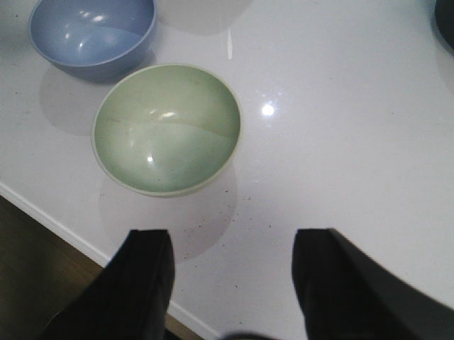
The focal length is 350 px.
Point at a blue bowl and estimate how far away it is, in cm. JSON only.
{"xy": [92, 35], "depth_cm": 43.3}
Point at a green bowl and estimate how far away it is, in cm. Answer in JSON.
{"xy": [167, 129], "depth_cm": 35.7}
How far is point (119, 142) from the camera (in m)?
0.329
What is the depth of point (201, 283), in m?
0.309
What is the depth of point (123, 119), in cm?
33.4
